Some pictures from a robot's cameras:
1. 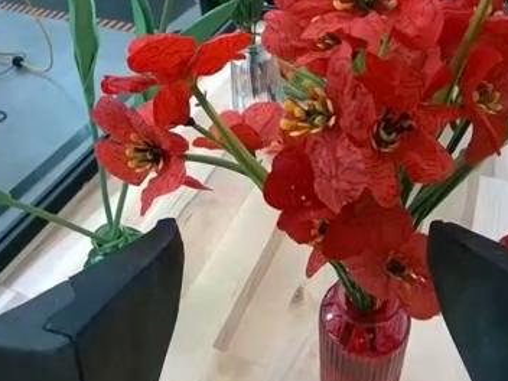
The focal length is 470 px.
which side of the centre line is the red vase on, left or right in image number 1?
right
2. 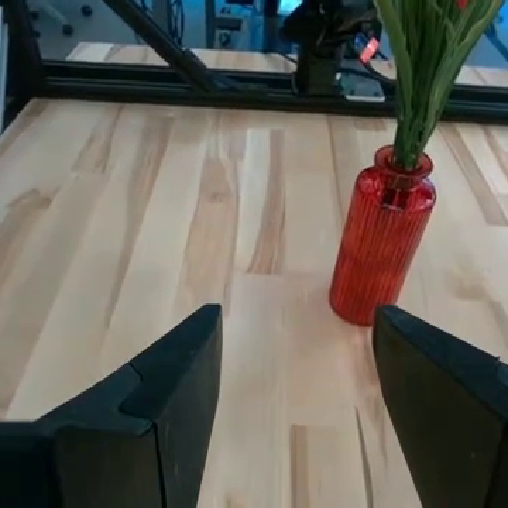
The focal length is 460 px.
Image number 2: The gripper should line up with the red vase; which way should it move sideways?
right
